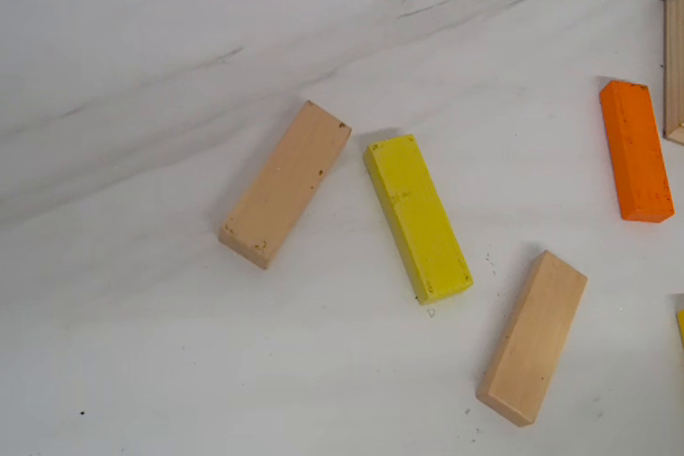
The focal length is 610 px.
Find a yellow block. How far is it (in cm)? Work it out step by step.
Pixel: (416, 215)
Edges: (388, 140), (448, 296)
Size in the image = √((448 - 388)² + (296 - 140)²) = 167 px
Physical size ≈ 8.8 cm
Depth = focal length × physical size / size in the image = 610 × 8.8 / 167 = 32.1 cm
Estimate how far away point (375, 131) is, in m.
0.357
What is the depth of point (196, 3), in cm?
35.4
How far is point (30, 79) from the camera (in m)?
0.314
